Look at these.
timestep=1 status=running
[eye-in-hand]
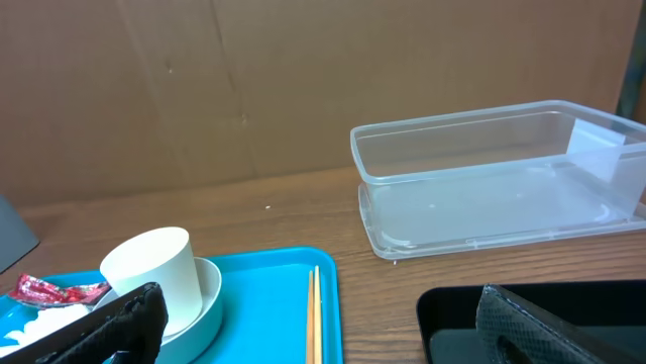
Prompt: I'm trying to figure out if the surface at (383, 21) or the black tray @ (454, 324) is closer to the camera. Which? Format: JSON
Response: {"value": "black tray @ (454, 324)"}

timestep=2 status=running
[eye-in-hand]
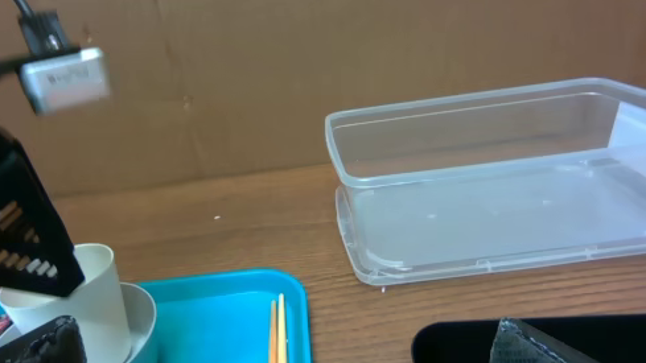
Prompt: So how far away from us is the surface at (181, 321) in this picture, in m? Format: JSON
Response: {"value_m": 0.363}

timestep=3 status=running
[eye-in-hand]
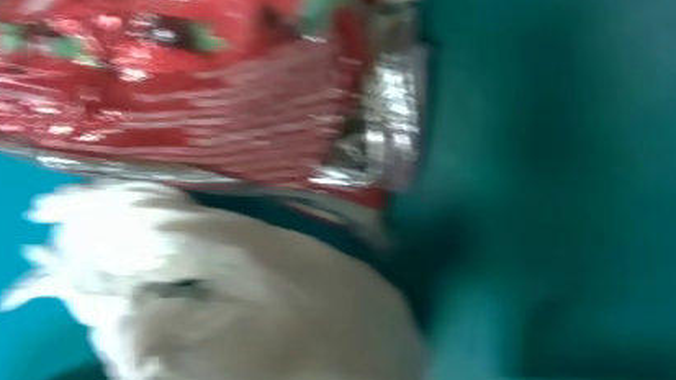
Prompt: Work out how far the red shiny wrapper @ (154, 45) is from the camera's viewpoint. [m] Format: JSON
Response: {"value_m": 0.095}

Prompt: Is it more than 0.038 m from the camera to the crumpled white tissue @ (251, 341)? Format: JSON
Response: {"value": true}

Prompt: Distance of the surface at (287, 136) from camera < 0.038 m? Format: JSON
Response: {"value": false}

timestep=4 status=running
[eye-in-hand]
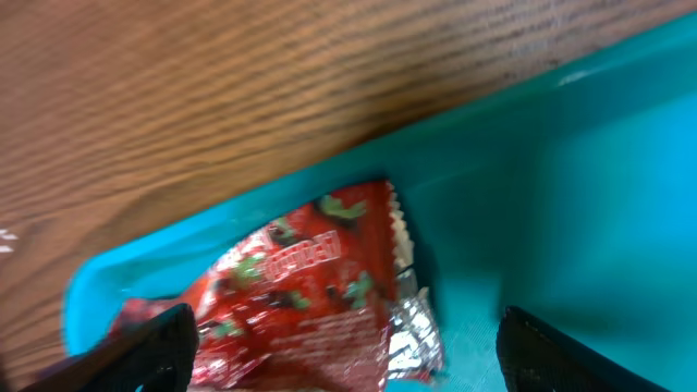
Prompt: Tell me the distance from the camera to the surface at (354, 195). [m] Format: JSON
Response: {"value_m": 0.099}

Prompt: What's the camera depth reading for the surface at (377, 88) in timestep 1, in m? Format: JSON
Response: {"value_m": 0.569}

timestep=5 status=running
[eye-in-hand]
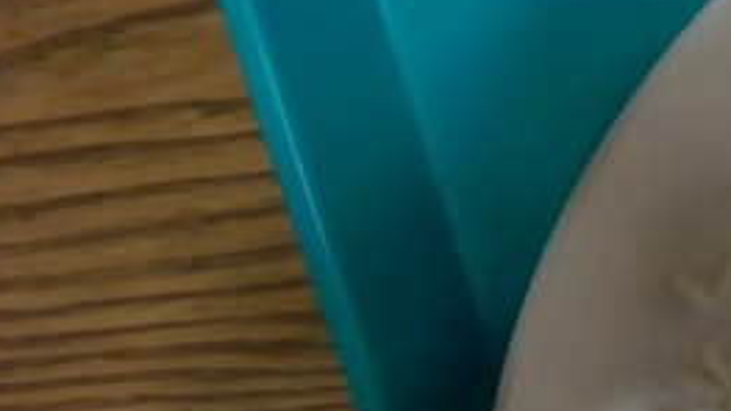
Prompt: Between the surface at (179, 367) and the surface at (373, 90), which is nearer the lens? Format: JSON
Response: {"value": "surface at (373, 90)"}

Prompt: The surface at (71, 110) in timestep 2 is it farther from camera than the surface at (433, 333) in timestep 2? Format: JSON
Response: {"value": true}

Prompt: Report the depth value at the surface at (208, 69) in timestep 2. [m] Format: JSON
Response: {"value_m": 0.563}

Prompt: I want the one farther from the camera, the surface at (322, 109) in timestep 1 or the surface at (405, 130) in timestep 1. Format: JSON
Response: {"value": "surface at (322, 109) in timestep 1"}

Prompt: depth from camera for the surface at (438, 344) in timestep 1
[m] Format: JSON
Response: {"value_m": 0.274}

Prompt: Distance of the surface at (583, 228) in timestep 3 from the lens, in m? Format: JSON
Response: {"value_m": 0.100}

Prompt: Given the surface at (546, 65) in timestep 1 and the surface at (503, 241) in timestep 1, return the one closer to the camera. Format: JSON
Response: {"value": "surface at (503, 241) in timestep 1"}

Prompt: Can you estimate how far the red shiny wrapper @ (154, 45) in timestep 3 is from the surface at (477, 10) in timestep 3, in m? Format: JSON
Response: {"value_m": 0.058}

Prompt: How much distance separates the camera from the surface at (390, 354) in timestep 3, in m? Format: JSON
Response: {"value_m": 0.097}

